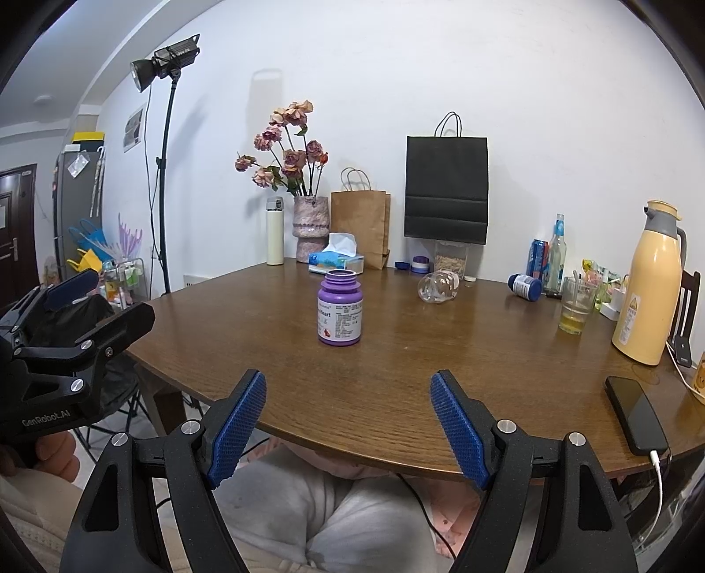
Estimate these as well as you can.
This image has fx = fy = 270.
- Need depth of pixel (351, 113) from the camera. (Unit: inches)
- 32.2 inches or so.
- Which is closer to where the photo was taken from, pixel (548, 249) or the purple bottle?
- It's the purple bottle.
